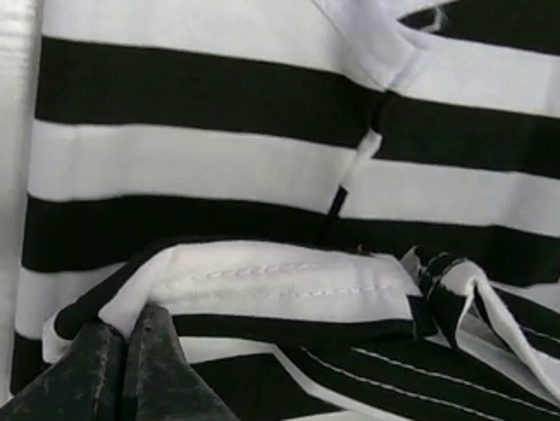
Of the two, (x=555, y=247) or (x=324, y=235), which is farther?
(x=555, y=247)

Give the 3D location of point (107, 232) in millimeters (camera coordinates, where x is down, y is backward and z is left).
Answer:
(6, -180, 47)

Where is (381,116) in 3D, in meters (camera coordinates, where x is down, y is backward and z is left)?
(-0.028, -0.213, -0.030)

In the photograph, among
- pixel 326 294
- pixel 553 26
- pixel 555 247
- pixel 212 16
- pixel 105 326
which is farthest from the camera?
pixel 555 247

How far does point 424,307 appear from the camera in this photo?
0.167 metres

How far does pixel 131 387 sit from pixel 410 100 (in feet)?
0.489

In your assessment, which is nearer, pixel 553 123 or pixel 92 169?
pixel 92 169

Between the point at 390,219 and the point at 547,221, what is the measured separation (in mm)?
69

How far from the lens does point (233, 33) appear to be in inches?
7.15

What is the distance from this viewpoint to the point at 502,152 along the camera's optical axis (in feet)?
0.792

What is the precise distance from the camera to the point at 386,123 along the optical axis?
0.215m

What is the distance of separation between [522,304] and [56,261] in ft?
0.386

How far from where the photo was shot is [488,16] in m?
0.221

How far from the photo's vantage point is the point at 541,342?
0.171 m

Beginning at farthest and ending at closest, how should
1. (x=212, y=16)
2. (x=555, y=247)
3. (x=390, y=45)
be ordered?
(x=555, y=247) > (x=390, y=45) > (x=212, y=16)

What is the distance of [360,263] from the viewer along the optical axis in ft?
0.543

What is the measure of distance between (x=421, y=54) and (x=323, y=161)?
4.3cm

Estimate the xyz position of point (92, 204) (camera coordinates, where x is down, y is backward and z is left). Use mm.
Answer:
(-2, -175, 50)

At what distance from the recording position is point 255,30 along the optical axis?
0.605ft

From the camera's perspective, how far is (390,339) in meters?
0.164

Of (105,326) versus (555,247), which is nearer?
(105,326)

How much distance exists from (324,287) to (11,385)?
9.3cm

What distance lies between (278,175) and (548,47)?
0.100m
